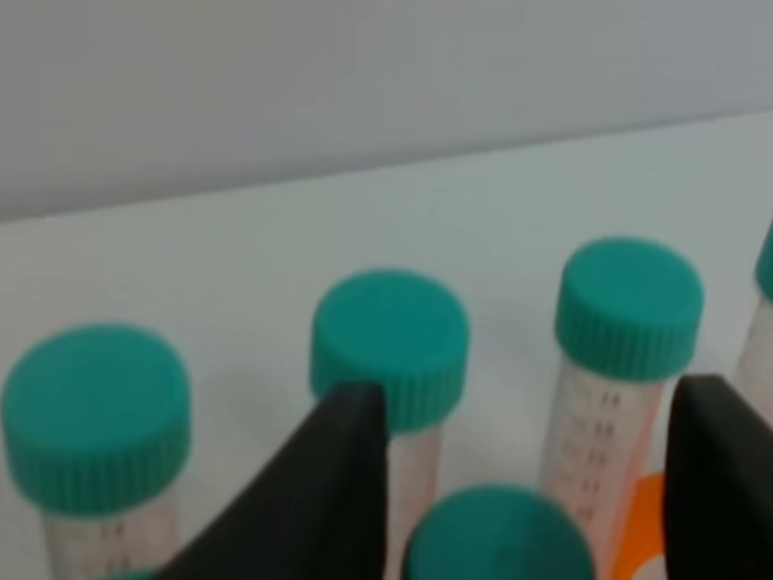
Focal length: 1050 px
Measured sideways from the fingers, the position of the test tube located at (498, 547) is 0.4 centimeters left.
